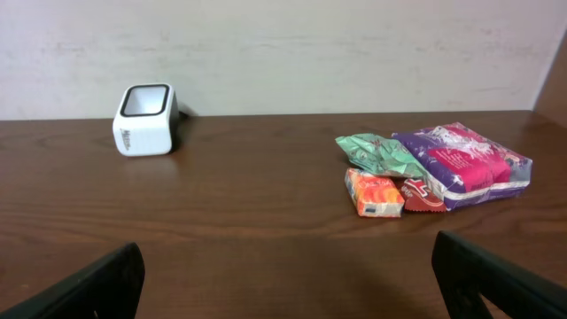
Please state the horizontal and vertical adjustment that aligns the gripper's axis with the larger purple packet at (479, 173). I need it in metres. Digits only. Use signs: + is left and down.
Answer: -0.230, 0.083
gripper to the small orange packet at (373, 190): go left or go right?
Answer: right
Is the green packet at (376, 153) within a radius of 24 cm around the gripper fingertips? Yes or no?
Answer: No
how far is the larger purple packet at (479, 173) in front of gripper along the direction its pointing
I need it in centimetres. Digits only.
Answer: 22.5
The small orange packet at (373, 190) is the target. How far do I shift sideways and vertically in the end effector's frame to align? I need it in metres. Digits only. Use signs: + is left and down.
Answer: -0.109, 0.108
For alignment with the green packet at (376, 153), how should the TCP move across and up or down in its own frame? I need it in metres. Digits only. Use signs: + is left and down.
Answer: -0.124, 0.080
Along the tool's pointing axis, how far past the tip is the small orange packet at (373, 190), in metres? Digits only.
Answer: 0.227
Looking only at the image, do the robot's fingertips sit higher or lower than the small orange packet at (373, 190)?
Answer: Lower
